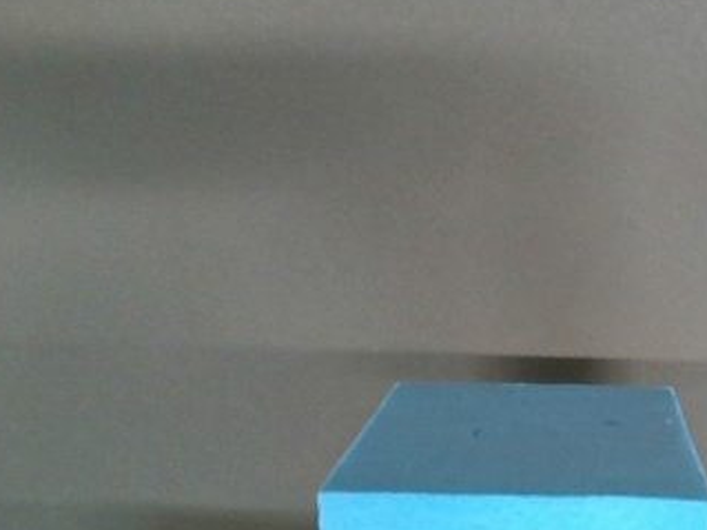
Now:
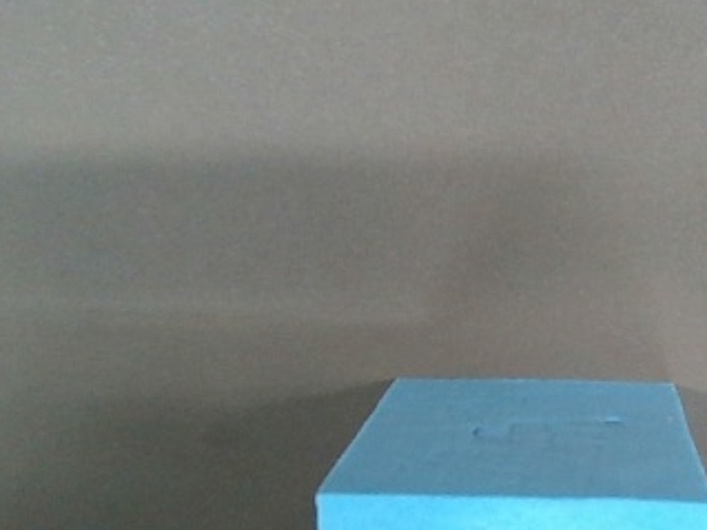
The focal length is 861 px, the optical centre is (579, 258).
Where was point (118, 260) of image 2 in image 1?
[209, 481]
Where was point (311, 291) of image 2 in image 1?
hidden
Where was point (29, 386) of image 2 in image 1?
out of view
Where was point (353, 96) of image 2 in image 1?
[403, 368]
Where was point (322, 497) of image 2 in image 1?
moved
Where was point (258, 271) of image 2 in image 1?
hidden
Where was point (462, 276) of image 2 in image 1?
hidden
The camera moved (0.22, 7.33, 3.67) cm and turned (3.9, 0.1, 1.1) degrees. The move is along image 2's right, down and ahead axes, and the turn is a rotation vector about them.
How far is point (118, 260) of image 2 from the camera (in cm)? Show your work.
In image 1: (209, 481)
Lens distortion: small
Corrected for the turn = (209, 481) rotated by (-3.9, -0.1, -1.1) degrees = (205, 552)
Disparity in y = 552 - 260 = 292 px
Pixels from centre = 552 - 258 = 294 px
Depth = (focal length × move down - pixels from centre × move ahead) / disparity = (861 × 7.33 - 294 × 3.67) / 292 = (6311.13 - 1078.98) / 292 = 5232.15 / 292 = 17.9 cm
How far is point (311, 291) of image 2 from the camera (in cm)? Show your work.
In image 1: hidden, so can't triangulate
Depth ≈ 17.8 cm
